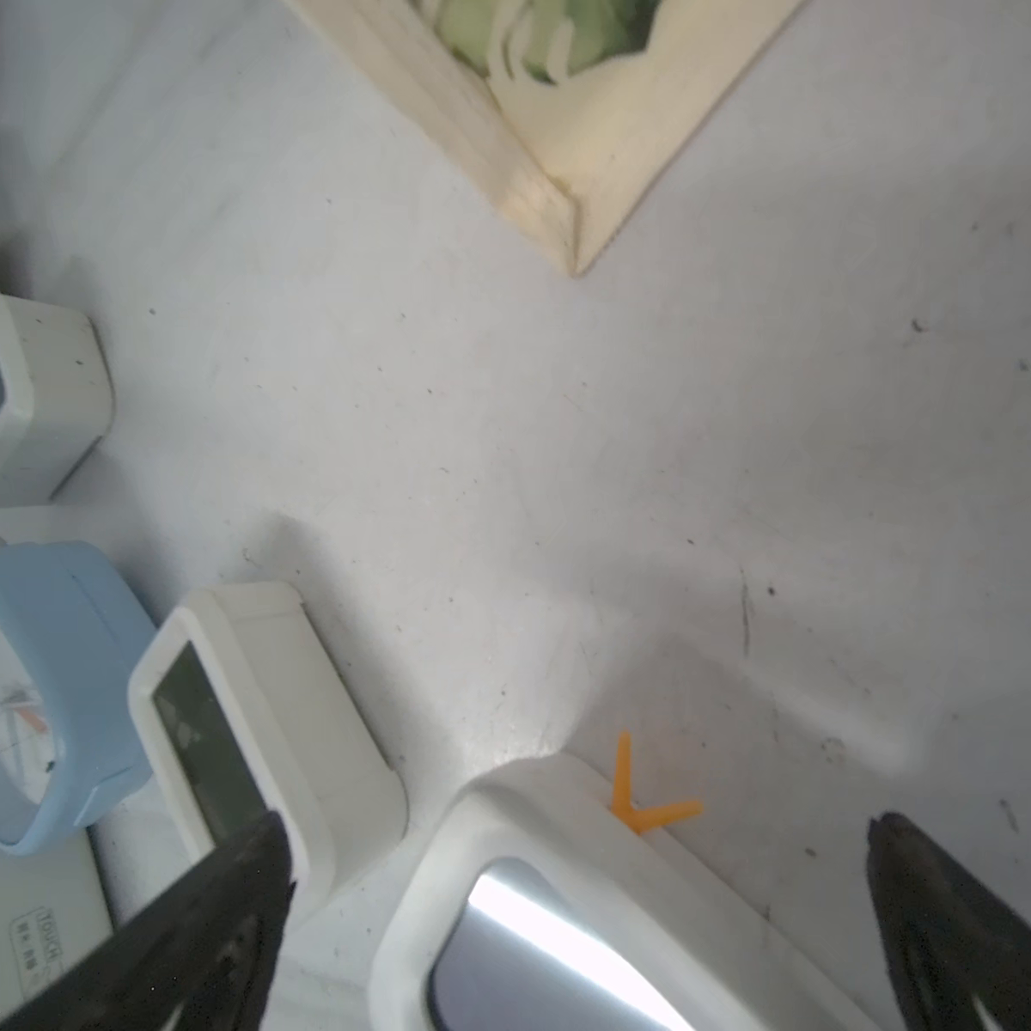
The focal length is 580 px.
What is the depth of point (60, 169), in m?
0.247
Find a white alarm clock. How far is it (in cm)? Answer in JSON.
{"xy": [253, 735], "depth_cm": 14.8}
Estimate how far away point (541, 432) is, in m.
0.139
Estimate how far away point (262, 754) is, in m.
0.146
